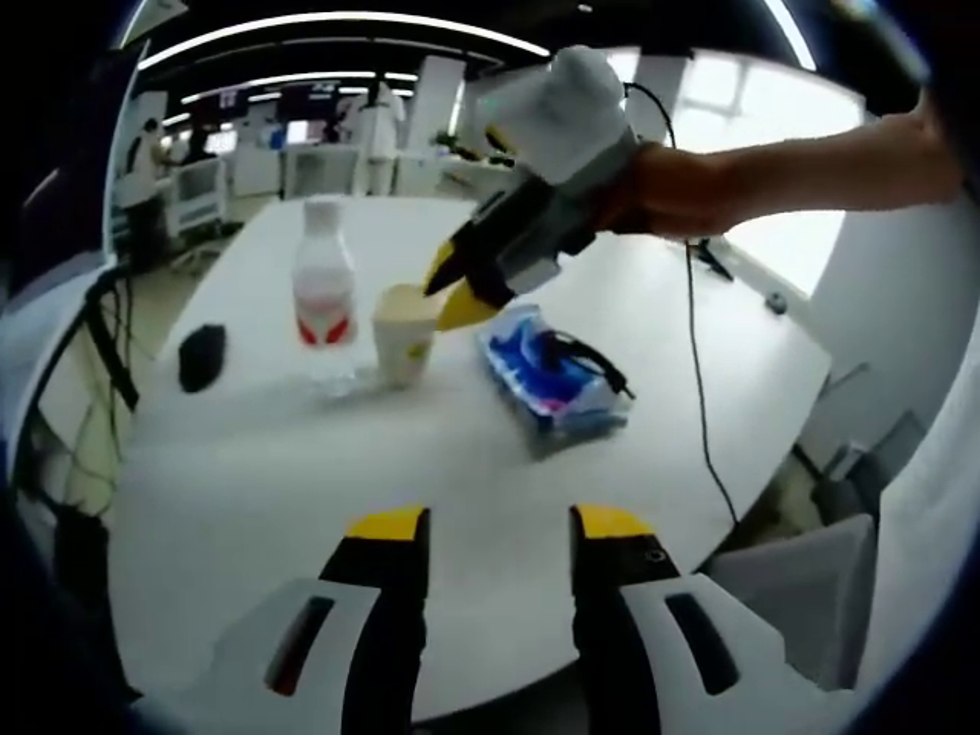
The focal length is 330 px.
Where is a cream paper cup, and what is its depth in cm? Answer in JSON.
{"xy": [403, 331], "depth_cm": 26.3}
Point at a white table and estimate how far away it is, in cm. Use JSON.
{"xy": [291, 460], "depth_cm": 21.5}
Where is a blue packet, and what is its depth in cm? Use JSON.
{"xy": [545, 368], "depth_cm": 34.1}
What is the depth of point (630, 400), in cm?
37.2
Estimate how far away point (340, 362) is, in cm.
25.3
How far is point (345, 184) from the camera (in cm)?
158.9
